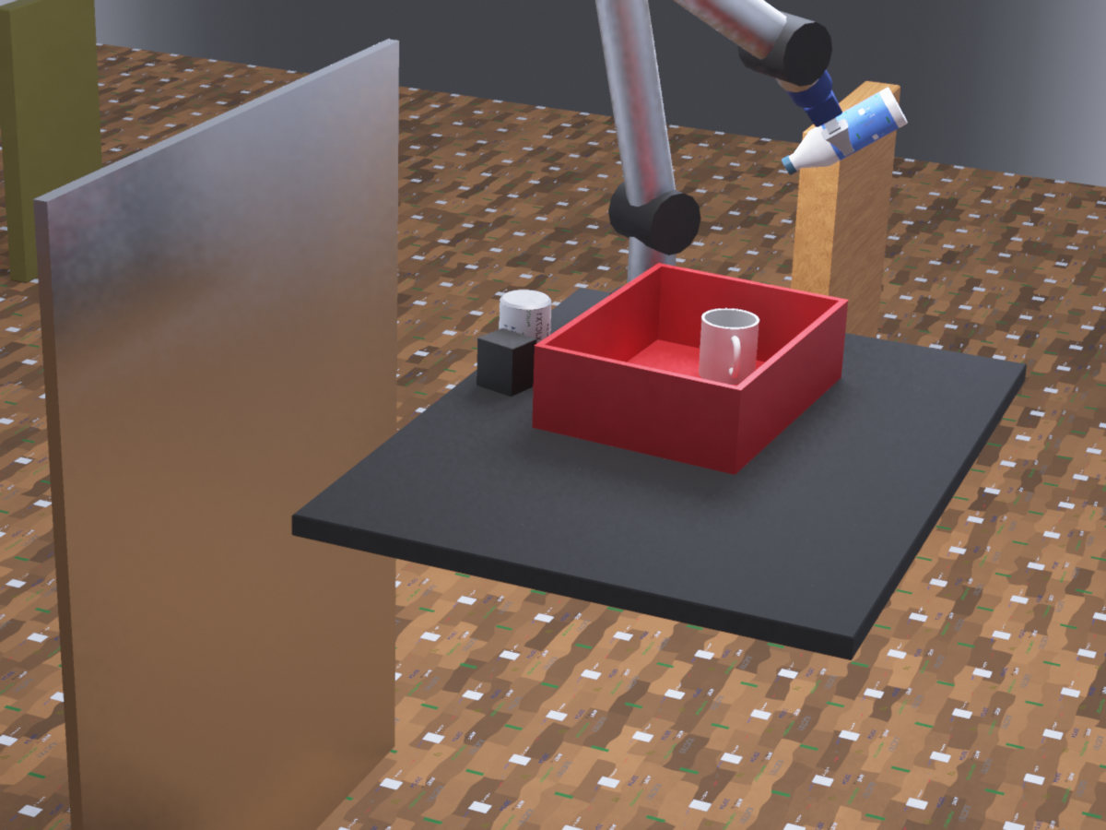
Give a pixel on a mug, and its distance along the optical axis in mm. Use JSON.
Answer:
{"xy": [728, 346], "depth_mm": 3188}

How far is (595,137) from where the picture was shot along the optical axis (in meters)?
7.838

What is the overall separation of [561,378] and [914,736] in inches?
58.59

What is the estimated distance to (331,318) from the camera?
11.556ft

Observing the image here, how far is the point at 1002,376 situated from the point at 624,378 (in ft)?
2.140

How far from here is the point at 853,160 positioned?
447.7 centimetres

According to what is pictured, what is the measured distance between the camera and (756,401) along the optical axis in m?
2.945

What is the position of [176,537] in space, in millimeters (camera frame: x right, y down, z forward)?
(-537, 174, 3190)

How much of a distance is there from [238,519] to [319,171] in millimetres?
541

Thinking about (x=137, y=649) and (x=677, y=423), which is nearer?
(x=677, y=423)

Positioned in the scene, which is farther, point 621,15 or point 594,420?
point 621,15

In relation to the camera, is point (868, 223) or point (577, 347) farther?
point (868, 223)

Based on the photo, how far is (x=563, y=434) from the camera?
303.2 centimetres

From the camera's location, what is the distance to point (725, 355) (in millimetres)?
3194

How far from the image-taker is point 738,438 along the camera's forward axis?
2913 mm

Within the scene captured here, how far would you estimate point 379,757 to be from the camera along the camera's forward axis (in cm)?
401.8

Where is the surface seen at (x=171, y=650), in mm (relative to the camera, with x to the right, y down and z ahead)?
(-552, 341, 3237)

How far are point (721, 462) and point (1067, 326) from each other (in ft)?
11.567
